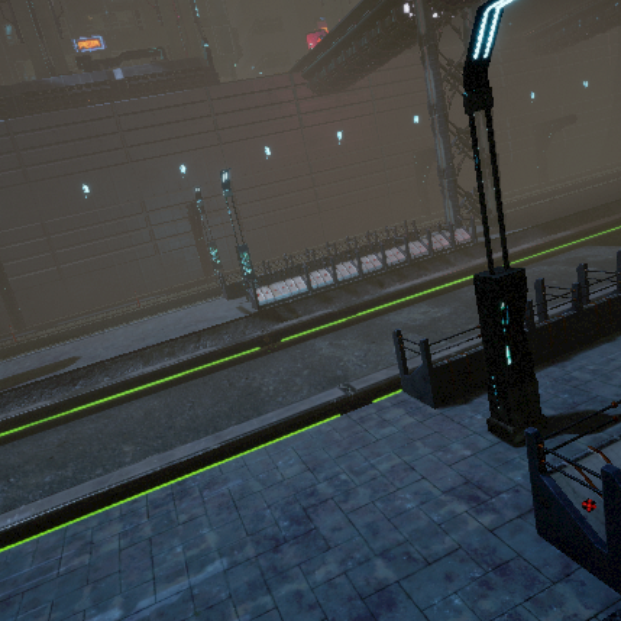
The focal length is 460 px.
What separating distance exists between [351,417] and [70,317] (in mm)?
24633

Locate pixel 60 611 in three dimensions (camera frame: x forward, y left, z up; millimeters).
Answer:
(5500, 3054, -3656)

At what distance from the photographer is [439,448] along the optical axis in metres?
7.14

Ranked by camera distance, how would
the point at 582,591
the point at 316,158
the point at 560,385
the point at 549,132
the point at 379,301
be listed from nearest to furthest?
the point at 582,591 → the point at 560,385 → the point at 379,301 → the point at 316,158 → the point at 549,132

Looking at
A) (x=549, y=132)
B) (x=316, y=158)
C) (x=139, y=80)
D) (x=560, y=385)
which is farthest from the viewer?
(x=549, y=132)

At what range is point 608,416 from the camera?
705cm

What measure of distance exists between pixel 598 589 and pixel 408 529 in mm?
1922

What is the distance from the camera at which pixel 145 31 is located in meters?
37.7

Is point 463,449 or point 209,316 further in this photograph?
point 209,316

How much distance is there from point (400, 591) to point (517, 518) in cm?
167

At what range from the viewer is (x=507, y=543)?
5.20 meters

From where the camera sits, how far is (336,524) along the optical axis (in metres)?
6.00

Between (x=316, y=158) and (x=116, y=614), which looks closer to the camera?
(x=116, y=614)

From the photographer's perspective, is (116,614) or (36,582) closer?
(116,614)

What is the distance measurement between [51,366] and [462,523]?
642 inches

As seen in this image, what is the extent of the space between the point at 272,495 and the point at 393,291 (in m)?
12.4

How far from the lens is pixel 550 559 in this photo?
491 centimetres

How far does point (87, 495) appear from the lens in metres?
8.55

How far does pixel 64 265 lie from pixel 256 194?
43.9 feet

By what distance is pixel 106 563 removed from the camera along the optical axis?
20.2ft

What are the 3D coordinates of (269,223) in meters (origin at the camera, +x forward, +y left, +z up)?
(32.80, 2.96, 6.19)

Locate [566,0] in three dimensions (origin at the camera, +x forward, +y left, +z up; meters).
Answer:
(31.47, -16.87, 20.53)

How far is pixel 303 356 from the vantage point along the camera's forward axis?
15.4 metres
